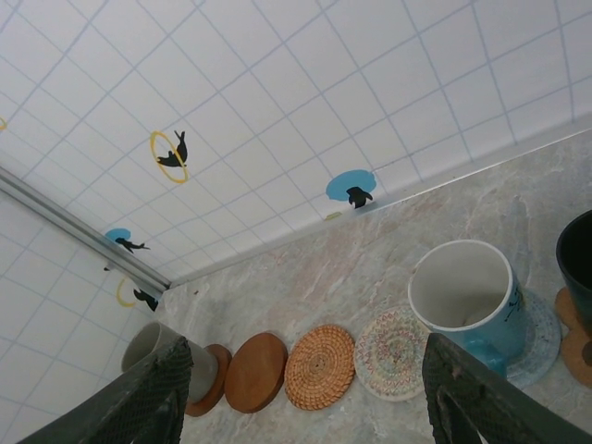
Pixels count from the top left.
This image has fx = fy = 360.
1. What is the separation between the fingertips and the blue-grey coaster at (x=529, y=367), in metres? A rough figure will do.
Something like 0.31 metres.
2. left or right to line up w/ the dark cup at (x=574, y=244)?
Right, I think.
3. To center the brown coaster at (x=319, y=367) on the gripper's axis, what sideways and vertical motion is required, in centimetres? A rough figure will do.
The alignment correction needed for the brown coaster at (x=319, y=367) in the gripper's frame is 2 centimetres right and 28 centimetres down.
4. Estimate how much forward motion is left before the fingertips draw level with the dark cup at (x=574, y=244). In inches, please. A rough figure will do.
Approximately 7 inches.
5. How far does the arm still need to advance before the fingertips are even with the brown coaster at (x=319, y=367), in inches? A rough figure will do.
Close to 10 inches.
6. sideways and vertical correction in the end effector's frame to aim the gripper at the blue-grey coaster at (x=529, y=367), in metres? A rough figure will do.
The gripper should go 0.20 metres right and 0.18 metres down.
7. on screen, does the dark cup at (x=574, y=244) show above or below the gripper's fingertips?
In the photo, the dark cup at (x=574, y=244) is above the gripper's fingertips.
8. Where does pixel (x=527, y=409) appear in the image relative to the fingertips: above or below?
Pixel (x=527, y=409) appears below the fingertips in the image.
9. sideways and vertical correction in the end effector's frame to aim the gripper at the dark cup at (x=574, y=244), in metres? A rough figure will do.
To center the dark cup at (x=574, y=244) on the tool axis, the gripper moves 0.21 metres right and 0.06 metres down.
